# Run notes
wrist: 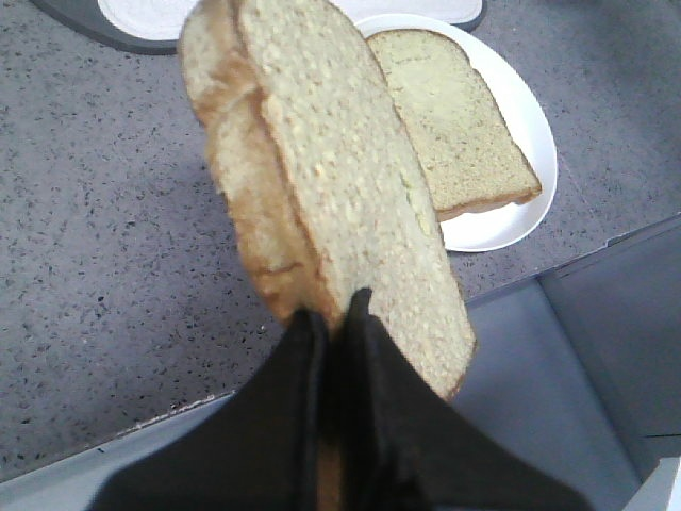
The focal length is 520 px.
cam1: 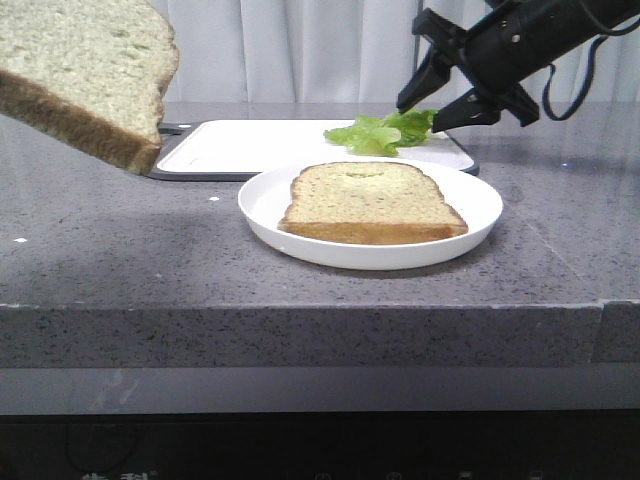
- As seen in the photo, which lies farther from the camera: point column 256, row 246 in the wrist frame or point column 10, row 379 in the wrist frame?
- Point column 10, row 379 in the wrist frame
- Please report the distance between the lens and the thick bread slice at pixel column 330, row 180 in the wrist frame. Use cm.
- 13.0 centimetres
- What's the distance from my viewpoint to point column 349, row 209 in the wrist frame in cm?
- 13.6 centimetres
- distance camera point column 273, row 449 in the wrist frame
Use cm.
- 6.5 centimetres
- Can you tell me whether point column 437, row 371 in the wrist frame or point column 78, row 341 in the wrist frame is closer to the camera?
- Point column 437, row 371 in the wrist frame
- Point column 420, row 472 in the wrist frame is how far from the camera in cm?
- 6.0 centimetres
